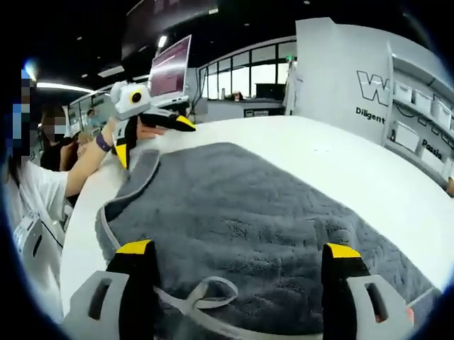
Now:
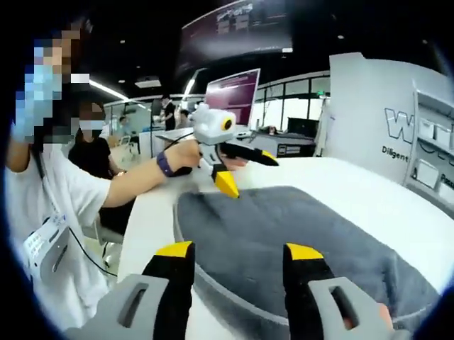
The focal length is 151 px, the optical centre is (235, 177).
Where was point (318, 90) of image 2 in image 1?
[287, 55]
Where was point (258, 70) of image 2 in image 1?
[189, 37]
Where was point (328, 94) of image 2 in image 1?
[296, 58]
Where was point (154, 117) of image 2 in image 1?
hidden
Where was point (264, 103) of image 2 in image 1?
[230, 72]
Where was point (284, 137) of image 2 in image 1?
[250, 102]
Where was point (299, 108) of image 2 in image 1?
[266, 74]
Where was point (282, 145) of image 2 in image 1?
[249, 110]
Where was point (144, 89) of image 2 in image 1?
[108, 78]
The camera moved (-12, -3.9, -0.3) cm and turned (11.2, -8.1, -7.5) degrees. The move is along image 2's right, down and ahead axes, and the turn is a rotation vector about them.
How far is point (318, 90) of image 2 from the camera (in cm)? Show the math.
Match in image 1: (287, 55)
Lens distortion: too large to triangulate
Estimated depth ~ 281.1 cm
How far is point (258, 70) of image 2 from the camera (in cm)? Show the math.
Match in image 1: (189, 37)
Lens distortion: too large to triangulate
Estimated depth ~ 42.9 cm
